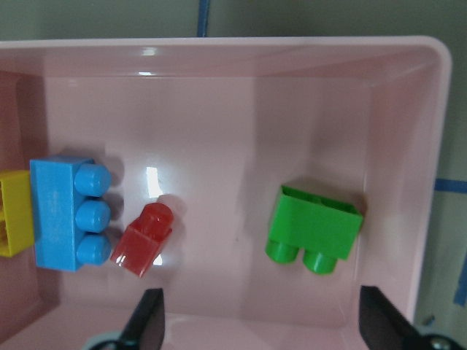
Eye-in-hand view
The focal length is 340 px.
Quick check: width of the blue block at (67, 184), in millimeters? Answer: 61 millimeters
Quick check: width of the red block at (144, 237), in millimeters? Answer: 33 millimeters
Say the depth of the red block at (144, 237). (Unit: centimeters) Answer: 27.8 centimeters
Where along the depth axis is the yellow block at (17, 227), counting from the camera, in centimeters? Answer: 27.0 centimeters
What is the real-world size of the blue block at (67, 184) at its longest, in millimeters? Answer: 97 millimeters
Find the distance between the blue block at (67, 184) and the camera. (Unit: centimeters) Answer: 27.1 centimeters
